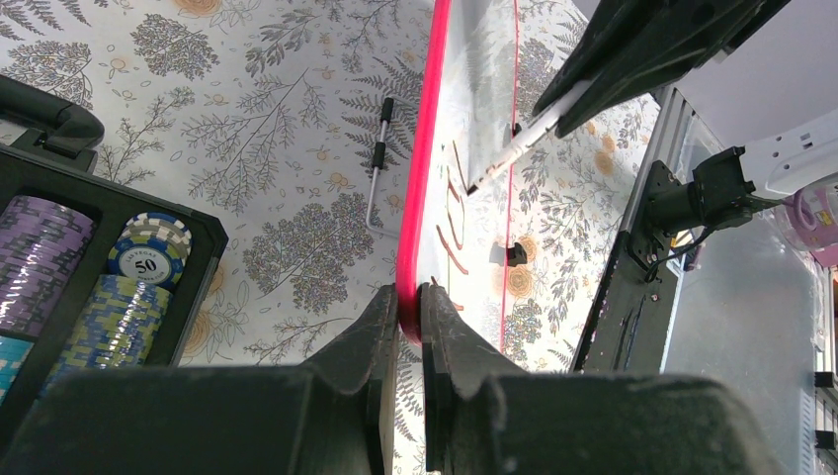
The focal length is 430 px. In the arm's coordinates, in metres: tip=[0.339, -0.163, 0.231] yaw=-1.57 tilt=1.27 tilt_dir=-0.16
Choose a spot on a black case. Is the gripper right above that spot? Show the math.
Black case: at (36, 175)
Where the gripper would land: (286, 351)
Offset right in the image ≈ -0.162 m
Offset up in the image ≈ 0.083 m
Image right, in the arm's axes = (cos(yaw), sin(yaw)) = (cos(-1.57), sin(-1.57)) = (0.001, -1.000)
Image up, in the arm's axes = (-sin(yaw), cos(yaw)) = (1.000, 0.001)
Move = offset right * image right + offset up * image up = -0.162 * (0.001, -1.000) + 0.083 * (1.000, 0.001) = (0.083, 0.162) m
New position = tip + move = (0.339, -0.163) + (0.083, 0.162) = (0.422, -0.001) m
Distance to move = sqrt(0.083^2 + 0.162^2) = 0.182 m
Lined up (within 0.02 m)? 0.182 >= 0.02, so no
